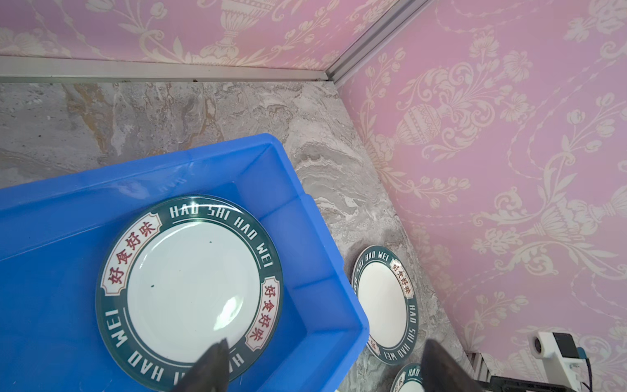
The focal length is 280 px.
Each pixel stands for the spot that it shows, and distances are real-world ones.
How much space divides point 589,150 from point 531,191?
0.103 metres

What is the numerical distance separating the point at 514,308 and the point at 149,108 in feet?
2.478

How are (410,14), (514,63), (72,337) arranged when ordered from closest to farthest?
(72,337) → (514,63) → (410,14)

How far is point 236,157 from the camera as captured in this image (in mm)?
296

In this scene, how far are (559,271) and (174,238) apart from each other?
2.196 feet

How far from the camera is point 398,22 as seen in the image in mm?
558

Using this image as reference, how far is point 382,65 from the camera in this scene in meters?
0.622

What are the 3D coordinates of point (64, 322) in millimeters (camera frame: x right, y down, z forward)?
(-195, 93, 228)

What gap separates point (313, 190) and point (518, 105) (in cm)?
40.3

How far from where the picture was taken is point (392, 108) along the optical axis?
0.635 m

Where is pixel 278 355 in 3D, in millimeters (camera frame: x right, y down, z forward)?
(-40, 173, 324)

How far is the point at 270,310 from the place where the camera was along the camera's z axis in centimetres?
31.9

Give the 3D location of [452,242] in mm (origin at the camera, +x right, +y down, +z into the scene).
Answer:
(325, 100, 631)

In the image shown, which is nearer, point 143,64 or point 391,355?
point 143,64

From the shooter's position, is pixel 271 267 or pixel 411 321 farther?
pixel 411 321

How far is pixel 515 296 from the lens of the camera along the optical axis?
577 millimetres

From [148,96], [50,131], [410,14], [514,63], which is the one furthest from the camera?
[410,14]

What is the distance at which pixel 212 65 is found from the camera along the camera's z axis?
449 mm

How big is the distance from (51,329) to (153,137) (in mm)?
194

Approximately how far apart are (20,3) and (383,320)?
1.857ft

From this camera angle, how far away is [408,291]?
531 mm

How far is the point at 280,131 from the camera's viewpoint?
0.473 meters

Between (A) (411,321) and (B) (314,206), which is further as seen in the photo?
(A) (411,321)
